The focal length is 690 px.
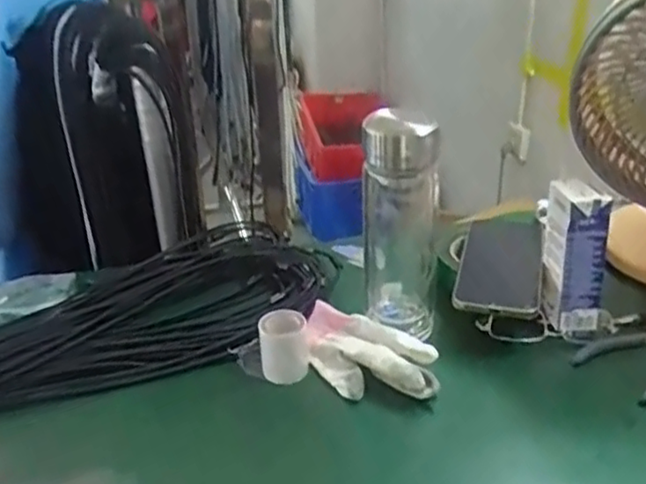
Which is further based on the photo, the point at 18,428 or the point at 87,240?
the point at 87,240

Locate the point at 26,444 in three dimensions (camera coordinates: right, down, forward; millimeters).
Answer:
(-241, 165, 562)

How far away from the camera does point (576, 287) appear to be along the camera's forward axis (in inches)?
24.80

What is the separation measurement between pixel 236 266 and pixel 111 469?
0.825 ft

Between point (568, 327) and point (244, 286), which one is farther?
point (244, 286)

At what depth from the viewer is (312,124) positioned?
253.2cm

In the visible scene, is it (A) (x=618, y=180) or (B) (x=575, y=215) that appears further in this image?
(A) (x=618, y=180)

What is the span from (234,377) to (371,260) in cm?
16.5

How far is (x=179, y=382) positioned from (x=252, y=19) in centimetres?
87.3

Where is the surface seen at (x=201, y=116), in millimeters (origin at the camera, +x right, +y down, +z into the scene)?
(-320, -329, 1817)

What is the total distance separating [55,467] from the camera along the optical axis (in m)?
0.55

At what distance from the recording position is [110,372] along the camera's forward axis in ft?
2.02

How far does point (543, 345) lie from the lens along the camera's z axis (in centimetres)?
63.1

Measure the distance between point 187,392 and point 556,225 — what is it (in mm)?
366

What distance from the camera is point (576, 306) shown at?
63.9cm

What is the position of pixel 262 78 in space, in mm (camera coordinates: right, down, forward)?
(-113, -305, 1292)

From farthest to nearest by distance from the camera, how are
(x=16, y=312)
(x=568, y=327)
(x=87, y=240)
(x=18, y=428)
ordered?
(x=87, y=240), (x=16, y=312), (x=568, y=327), (x=18, y=428)

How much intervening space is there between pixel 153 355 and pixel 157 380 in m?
0.03

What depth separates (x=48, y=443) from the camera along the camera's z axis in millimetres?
566

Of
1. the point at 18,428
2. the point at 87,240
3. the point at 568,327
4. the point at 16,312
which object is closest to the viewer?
the point at 18,428

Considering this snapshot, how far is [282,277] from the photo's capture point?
0.71 meters

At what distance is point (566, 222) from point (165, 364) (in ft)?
1.26

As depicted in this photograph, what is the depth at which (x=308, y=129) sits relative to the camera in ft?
8.30
